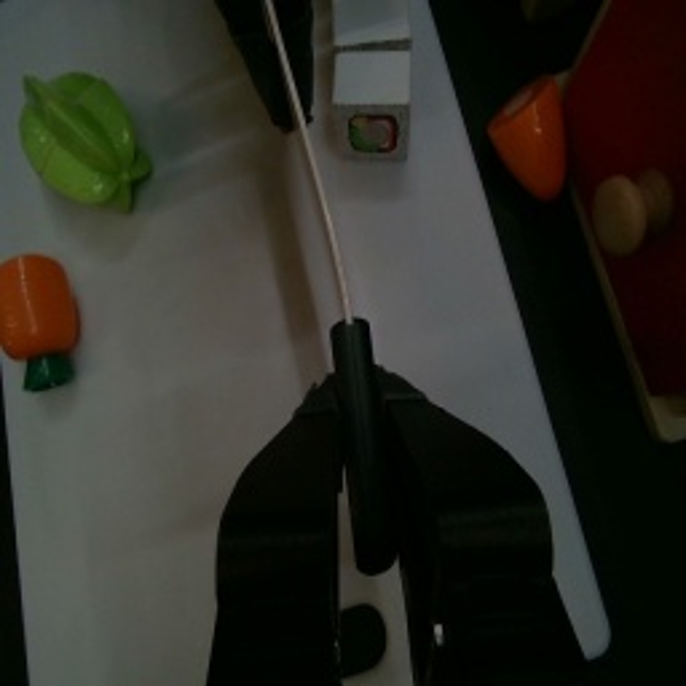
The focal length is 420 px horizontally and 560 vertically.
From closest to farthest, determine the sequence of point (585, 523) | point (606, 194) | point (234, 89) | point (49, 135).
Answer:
point (606, 194) < point (585, 523) < point (49, 135) < point (234, 89)

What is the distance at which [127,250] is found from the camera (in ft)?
0.820

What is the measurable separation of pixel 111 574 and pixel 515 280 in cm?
24.1

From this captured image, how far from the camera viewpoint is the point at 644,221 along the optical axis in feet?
0.510

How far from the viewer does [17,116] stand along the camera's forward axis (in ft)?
0.912

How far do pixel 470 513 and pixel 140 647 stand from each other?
0.678 ft

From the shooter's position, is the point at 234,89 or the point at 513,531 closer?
the point at 513,531

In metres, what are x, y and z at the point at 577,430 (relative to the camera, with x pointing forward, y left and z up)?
(0.202, -0.114, -0.031)

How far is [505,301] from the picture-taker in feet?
0.711

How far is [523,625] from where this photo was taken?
0.224 feet

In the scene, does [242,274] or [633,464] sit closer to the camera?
[633,464]

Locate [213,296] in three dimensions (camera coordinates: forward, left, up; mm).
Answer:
(238, 73, 20)

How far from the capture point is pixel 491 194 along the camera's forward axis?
0.747 ft

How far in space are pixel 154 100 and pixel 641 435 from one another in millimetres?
310

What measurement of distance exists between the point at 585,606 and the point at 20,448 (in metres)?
0.300

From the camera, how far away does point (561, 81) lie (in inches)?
8.72

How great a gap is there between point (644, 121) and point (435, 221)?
0.314 ft

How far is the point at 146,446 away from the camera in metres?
0.227

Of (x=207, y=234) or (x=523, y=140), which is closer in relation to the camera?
(x=523, y=140)

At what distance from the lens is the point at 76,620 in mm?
216

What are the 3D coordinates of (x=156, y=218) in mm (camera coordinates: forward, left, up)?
(251, 111, 57)

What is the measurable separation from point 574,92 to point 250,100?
7.02 inches

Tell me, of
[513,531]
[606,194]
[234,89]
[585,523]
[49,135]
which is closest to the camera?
[513,531]
